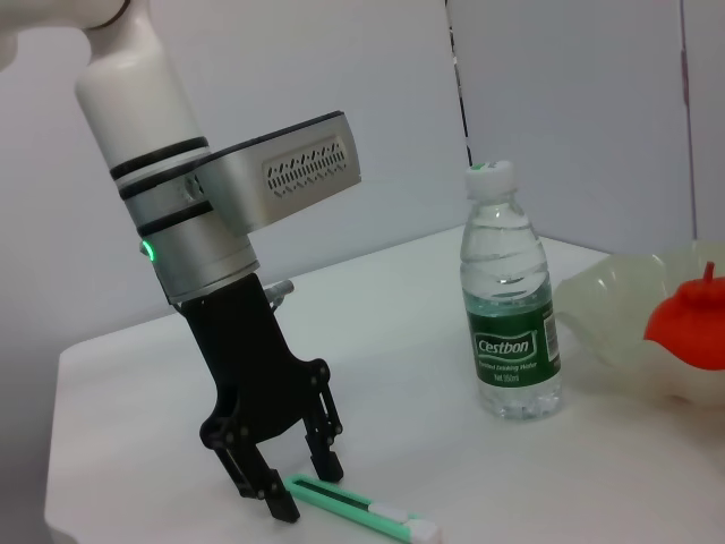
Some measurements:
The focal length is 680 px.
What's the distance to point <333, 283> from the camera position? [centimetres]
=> 87.6 centimetres
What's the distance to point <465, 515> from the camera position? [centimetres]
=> 40.0 centimetres
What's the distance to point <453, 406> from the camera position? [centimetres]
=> 52.1 centimetres
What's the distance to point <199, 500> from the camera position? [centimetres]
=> 46.8 centimetres
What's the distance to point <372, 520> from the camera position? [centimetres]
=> 39.7 centimetres
